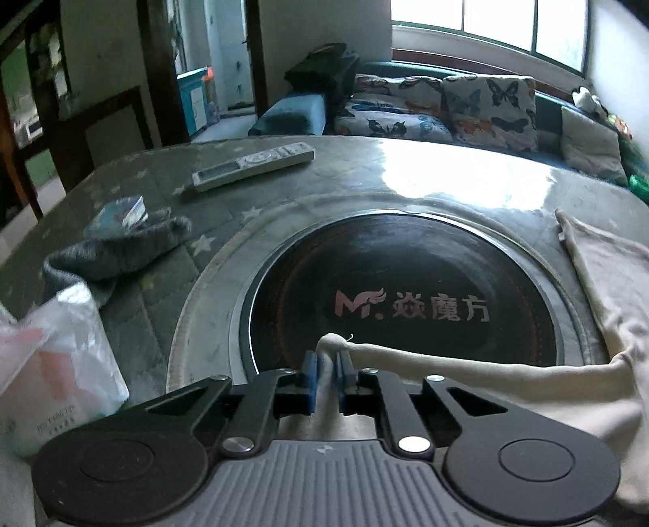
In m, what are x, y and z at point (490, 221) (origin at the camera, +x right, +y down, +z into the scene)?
(0.173, -0.065, 0.276)

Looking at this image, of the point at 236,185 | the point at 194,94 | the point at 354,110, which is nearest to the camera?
the point at 236,185

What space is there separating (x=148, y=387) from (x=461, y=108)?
1803mm

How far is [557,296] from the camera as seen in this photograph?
20.6 cm

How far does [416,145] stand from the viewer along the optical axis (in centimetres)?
42.4

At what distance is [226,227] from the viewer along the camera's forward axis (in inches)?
11.01

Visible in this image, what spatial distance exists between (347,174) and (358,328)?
0.22 meters

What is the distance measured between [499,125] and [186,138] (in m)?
2.22

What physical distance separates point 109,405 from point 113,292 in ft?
0.40

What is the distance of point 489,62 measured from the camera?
1650 millimetres

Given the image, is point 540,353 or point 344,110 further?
point 344,110

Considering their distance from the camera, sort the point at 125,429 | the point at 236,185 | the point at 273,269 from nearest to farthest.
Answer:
the point at 125,429, the point at 273,269, the point at 236,185

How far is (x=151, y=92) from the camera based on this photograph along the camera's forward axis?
4.974ft

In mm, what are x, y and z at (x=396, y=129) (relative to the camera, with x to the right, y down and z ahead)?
(343, -739, 1278)

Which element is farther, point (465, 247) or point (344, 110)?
point (344, 110)

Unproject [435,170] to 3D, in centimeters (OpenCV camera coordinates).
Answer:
(14.6, -14.9, 35.8)

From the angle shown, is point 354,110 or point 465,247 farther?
point 354,110

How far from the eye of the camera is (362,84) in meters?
1.34

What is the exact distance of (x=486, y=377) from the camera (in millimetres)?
149

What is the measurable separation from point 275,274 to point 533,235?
0.27 metres

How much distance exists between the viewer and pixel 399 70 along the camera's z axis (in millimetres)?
1348

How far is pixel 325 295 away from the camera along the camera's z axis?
8.53 inches

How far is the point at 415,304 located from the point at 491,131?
5.460 ft
